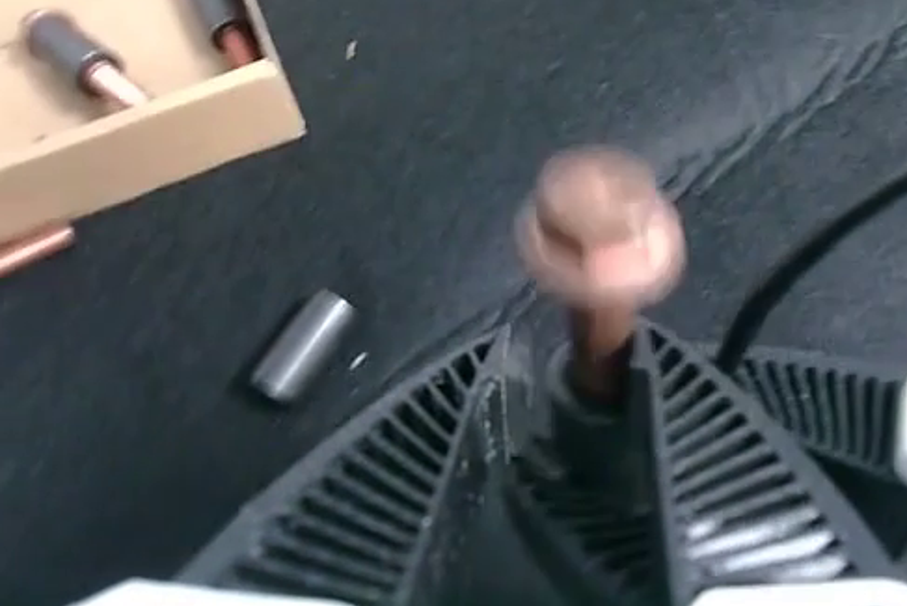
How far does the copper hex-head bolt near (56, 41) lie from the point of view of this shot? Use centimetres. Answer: 27.0 centimetres
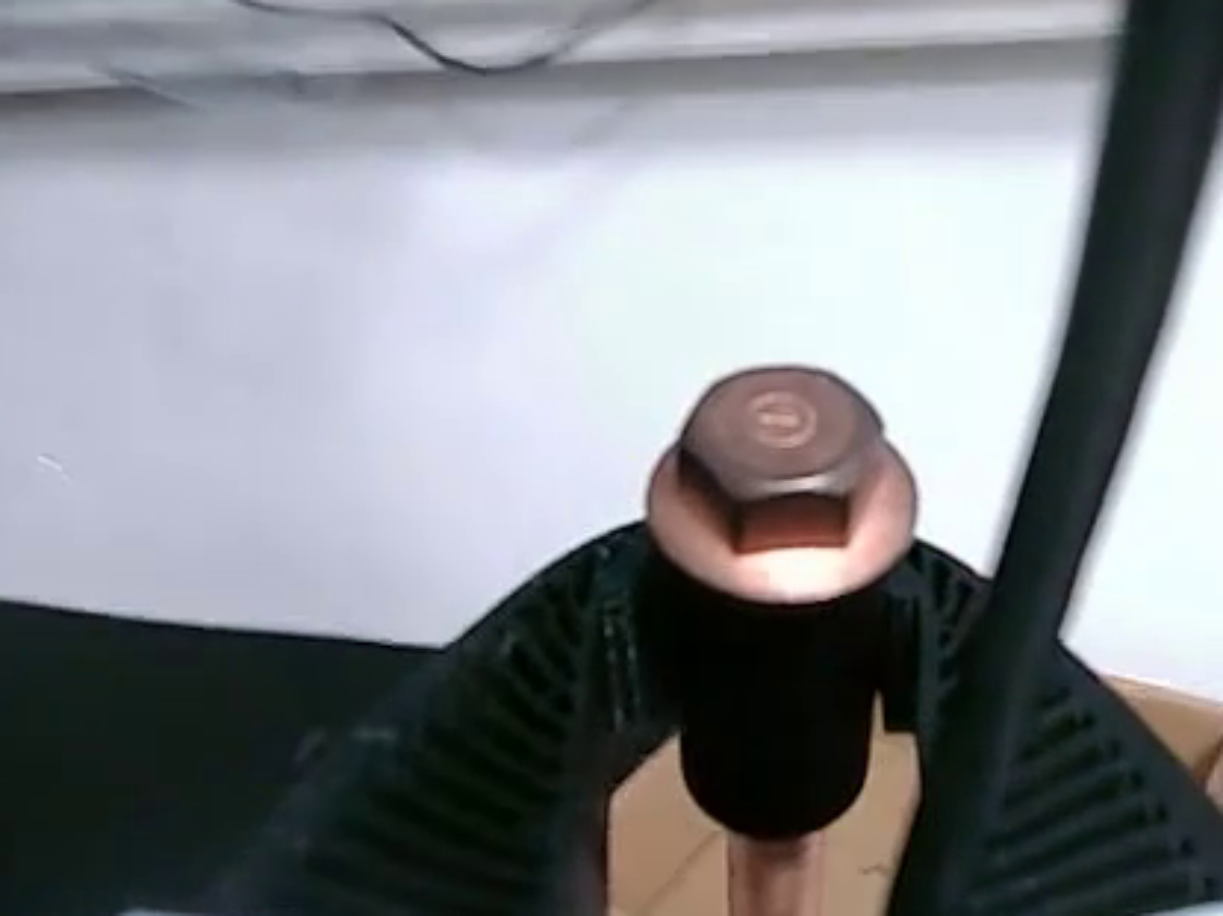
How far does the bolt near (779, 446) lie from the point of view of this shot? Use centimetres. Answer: 11.4 centimetres
